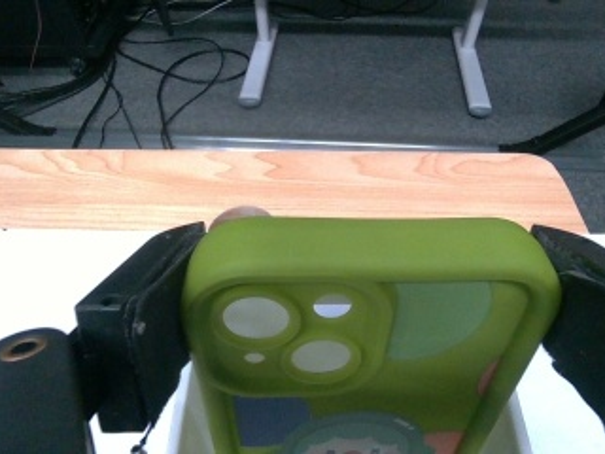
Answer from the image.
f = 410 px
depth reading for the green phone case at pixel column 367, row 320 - 0.08 metres
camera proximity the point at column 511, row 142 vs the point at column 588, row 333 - The point at column 588, row 333
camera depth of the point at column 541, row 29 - 1.62 metres
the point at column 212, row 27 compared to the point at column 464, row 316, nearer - The point at column 464, row 316
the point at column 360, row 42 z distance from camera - 1.58 metres
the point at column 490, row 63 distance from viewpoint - 1.49 metres
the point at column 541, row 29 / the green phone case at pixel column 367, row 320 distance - 2.00 metres
